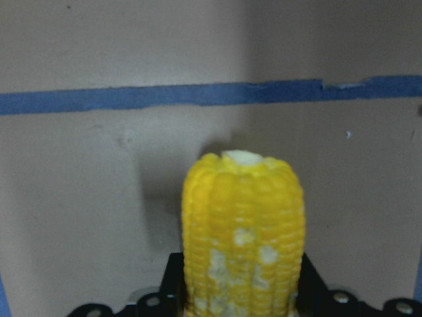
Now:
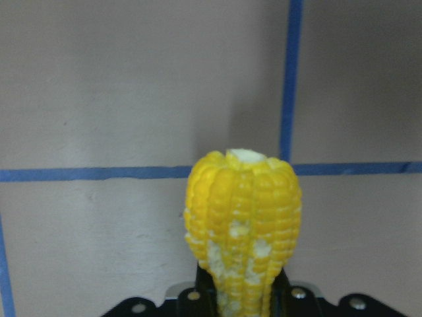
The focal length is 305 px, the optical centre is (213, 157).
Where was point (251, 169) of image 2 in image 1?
moved
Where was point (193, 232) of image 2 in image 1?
moved
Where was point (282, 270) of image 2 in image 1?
moved
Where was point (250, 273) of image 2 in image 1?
moved
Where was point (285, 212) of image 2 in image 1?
moved
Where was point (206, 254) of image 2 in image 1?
moved
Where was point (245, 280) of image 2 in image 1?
moved
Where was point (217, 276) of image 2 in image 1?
moved
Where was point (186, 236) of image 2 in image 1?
moved
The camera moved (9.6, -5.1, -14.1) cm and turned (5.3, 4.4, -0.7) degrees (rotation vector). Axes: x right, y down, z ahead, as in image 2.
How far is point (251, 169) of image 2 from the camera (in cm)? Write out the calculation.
Same point in image 1: it moved, so can't triangulate
Depth ≈ 14.1 cm
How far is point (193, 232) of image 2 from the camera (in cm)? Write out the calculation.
Same point in image 1: it moved, so can't triangulate
Depth ≈ 14.1 cm
